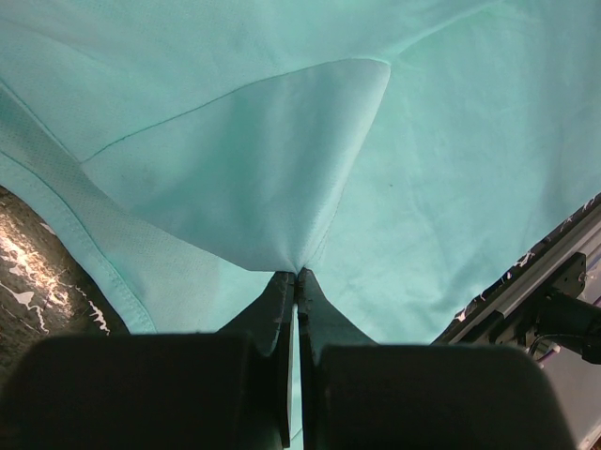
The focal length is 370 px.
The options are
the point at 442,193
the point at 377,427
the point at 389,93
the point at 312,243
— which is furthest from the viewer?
the point at 442,193

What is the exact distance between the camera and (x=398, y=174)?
0.300 meters

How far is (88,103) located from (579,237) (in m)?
0.587

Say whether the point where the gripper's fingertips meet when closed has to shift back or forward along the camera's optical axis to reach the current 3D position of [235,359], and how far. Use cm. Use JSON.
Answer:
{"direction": "back", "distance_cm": 11.5}

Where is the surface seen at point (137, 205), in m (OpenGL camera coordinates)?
(-0.086, 0.012, -0.191)

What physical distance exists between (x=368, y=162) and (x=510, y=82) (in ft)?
0.587

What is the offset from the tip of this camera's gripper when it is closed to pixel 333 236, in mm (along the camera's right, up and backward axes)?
(27, 13, -135)

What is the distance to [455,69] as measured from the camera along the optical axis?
302 mm

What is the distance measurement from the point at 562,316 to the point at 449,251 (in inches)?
8.15

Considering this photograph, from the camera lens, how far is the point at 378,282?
12.71 inches

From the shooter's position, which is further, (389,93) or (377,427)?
(389,93)

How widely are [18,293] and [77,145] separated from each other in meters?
0.086

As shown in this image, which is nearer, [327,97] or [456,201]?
[327,97]

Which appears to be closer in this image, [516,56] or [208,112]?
[208,112]

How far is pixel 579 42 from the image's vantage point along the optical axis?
38.0cm

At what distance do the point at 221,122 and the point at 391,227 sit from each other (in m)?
0.174

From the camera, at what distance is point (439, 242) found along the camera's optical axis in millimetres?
350

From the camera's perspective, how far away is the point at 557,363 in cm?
56.1

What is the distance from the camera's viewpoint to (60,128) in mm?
174

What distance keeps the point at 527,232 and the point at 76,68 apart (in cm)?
45.6

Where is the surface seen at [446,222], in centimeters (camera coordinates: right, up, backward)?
(13.8, 0.6, -34.8)

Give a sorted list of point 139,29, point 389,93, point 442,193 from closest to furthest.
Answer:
point 139,29 < point 389,93 < point 442,193

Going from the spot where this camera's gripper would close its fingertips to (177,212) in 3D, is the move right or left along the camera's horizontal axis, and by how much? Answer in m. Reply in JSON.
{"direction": "left", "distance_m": 0.062}

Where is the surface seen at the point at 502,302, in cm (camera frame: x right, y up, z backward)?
(24.7, -9.1, -44.7)

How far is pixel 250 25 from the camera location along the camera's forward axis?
19.8 cm

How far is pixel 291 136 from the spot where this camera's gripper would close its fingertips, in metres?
0.083

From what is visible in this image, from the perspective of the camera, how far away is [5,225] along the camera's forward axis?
0.181 m
